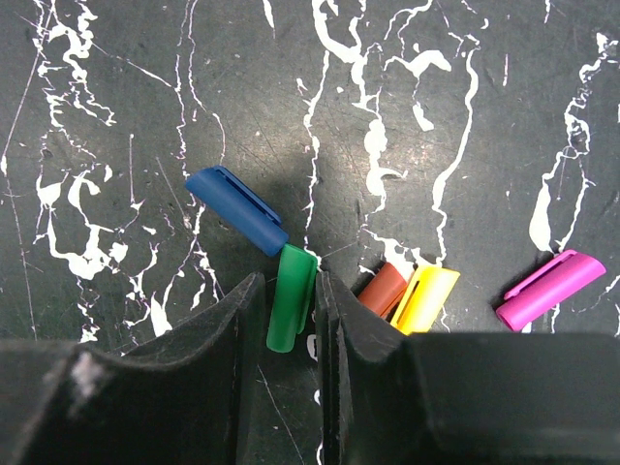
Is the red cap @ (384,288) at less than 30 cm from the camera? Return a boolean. true
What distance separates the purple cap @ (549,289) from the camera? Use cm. About 14.6 cm.
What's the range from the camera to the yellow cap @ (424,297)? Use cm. It's roughly 14.5 cm from the lens.
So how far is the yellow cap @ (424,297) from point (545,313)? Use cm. Roughly 5.7 cm.
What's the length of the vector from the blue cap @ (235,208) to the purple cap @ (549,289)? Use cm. I'd say 12.3 cm.
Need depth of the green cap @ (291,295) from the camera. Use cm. 14.5 cm.
